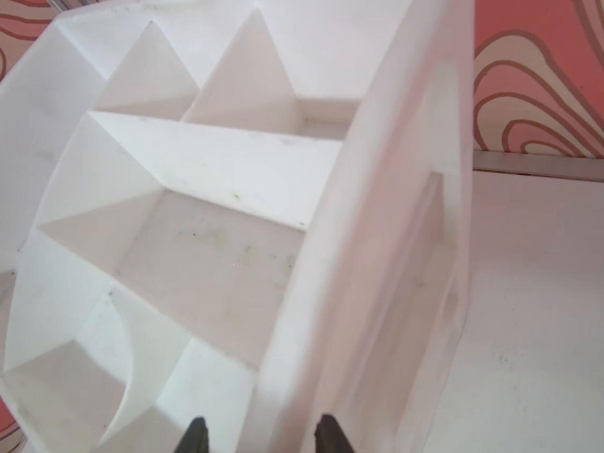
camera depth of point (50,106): 8 inches
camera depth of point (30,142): 8 inches
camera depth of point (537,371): 11 inches
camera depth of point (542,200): 13 inches
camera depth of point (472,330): 12 inches
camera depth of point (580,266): 12 inches
